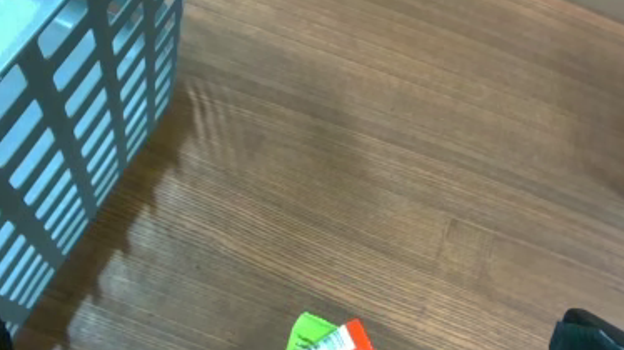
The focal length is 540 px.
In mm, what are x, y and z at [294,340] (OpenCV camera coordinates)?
(-13, 114, 377)

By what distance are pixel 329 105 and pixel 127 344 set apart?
24.4 centimetres

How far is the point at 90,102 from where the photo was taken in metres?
0.241

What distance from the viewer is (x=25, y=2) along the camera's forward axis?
142 mm

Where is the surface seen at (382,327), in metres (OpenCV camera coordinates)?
(0.051, 0.110, 0.400)

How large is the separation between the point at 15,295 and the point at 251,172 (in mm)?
195

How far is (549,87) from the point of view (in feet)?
1.686

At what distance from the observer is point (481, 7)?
538 mm

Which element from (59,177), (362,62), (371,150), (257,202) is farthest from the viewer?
(362,62)

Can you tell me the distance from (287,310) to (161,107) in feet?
0.566

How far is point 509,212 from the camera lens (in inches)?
17.92

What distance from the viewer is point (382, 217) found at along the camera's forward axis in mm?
433

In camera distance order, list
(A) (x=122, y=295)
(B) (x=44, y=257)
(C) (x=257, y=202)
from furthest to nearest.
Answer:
(C) (x=257, y=202) → (A) (x=122, y=295) → (B) (x=44, y=257)

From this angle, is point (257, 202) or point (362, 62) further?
point (362, 62)

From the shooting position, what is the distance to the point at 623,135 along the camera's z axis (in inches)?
19.96

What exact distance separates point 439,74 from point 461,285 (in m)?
0.192

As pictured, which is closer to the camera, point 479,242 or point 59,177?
point 59,177

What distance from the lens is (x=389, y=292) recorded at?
411mm

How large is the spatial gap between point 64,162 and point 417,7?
0.387 meters

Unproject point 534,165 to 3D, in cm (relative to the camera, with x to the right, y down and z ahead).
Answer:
(19.2, -0.8, 47.7)

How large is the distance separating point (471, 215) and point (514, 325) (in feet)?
0.290

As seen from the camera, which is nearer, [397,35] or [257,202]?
[257,202]

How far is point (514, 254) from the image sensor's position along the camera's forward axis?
44.1 cm
